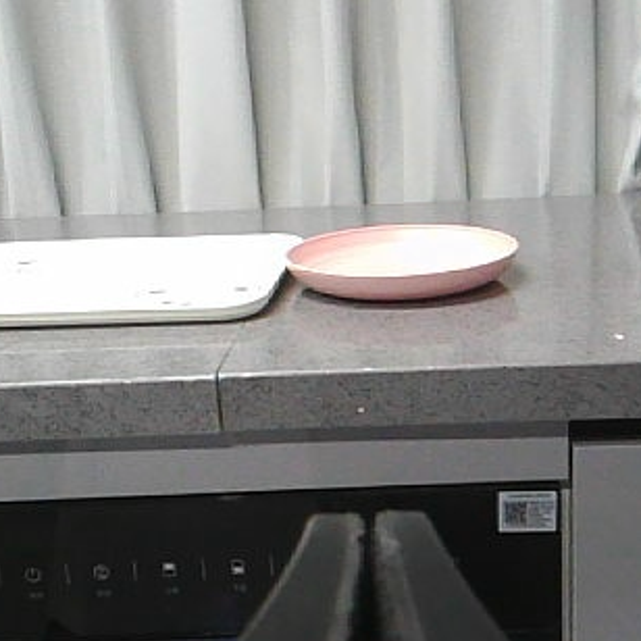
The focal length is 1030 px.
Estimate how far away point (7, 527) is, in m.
0.719
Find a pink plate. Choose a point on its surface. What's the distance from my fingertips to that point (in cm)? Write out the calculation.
Where the fingertips would meet: at (368, 592), depth ≈ 12.0 cm
Pink plate: at (350, 250), depth ≈ 94.3 cm
Forward = object depth - fingertip depth = 94.3 - 12.0 = 82.3 cm
Right of the fingertips ≈ -1.6 cm
Down from the fingertips ≈ -10.8 cm
Total distance = √(forward² + right² + down²) = √(82.3² + (-1.6)² + (-10.8)²) = 83.0 cm
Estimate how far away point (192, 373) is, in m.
0.676
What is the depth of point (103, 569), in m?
0.725
